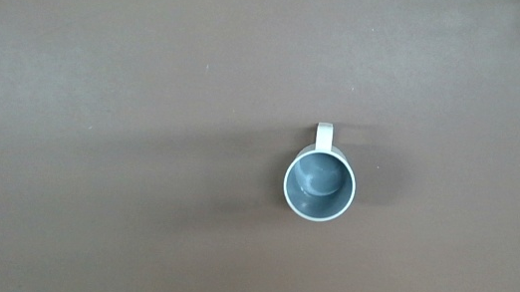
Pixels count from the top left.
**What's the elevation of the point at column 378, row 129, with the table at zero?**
0.000 meters

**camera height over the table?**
0.526 meters

